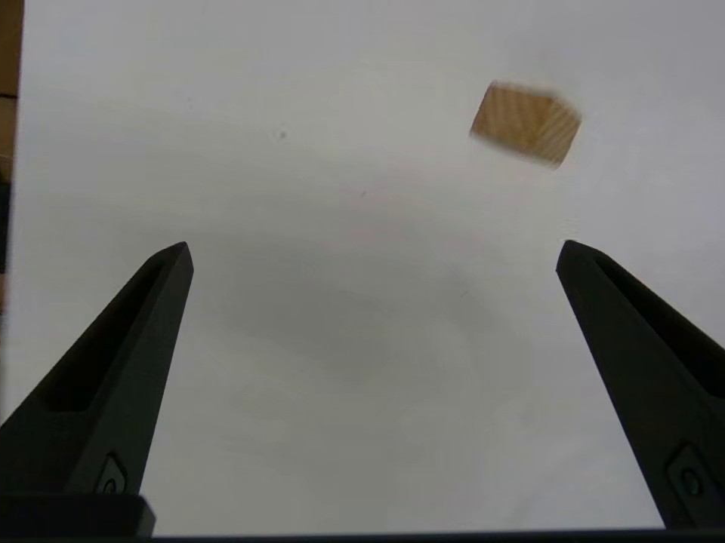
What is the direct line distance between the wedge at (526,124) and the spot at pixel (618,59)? 52 millimeters
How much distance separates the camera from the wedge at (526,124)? 238 millimeters
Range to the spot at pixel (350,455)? 288 millimeters
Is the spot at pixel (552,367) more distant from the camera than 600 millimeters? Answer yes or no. no
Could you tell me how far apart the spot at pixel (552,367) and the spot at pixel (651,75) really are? 154 millimeters
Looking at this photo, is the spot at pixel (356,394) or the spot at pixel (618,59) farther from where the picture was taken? the spot at pixel (356,394)
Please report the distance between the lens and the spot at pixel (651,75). 235 millimeters
